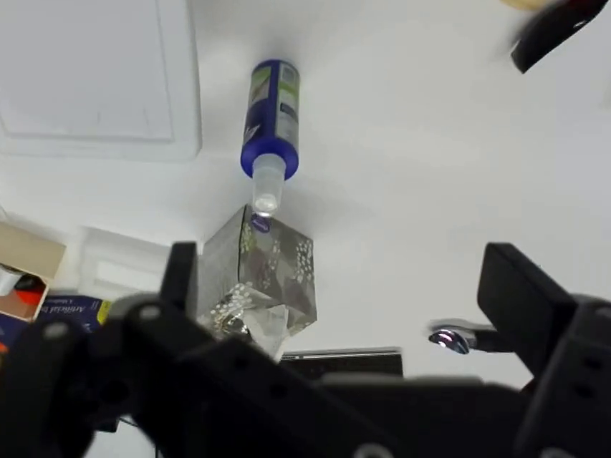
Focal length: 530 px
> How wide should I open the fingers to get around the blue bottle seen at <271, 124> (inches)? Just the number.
1.8
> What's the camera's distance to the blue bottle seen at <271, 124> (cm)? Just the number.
44.9
